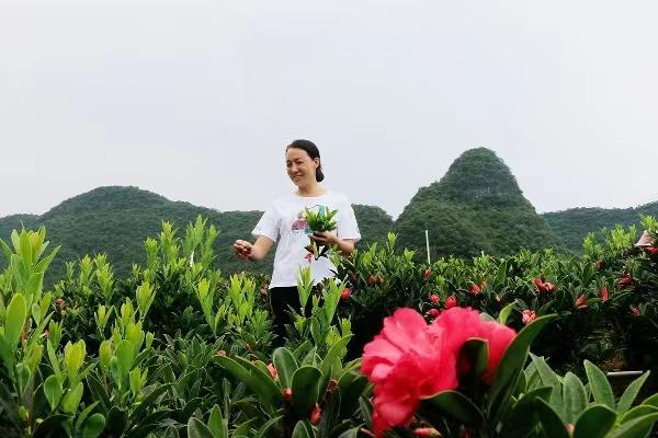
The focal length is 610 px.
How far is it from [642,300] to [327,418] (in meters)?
3.23

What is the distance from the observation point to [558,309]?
3188 mm

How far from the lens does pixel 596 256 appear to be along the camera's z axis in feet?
21.8

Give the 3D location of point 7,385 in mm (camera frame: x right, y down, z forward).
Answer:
(-539, 280, 1030)

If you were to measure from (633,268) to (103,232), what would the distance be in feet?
104

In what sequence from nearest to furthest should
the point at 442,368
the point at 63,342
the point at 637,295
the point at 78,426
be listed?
the point at 442,368 < the point at 78,426 < the point at 63,342 < the point at 637,295

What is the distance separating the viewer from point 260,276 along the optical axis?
7.05 m

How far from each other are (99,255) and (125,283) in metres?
0.23

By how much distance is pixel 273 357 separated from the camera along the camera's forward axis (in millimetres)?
1084

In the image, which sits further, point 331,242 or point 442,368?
point 331,242

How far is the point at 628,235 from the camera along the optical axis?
7582 mm

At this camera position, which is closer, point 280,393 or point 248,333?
point 280,393

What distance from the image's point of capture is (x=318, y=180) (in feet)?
12.6

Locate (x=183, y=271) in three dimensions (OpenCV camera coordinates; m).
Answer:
(-0.76, 0.27, 3.22)

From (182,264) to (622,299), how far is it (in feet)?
8.23

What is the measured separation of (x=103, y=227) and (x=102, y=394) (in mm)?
34217

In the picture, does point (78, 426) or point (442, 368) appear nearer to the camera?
point (442, 368)

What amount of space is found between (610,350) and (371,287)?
4.50 ft

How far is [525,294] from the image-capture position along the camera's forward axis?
3.36 m

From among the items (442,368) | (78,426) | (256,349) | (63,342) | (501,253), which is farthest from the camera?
(501,253)

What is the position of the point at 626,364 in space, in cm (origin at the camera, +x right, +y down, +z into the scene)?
(179, 88, 370)

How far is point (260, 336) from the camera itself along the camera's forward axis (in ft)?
7.07

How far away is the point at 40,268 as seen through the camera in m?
1.21
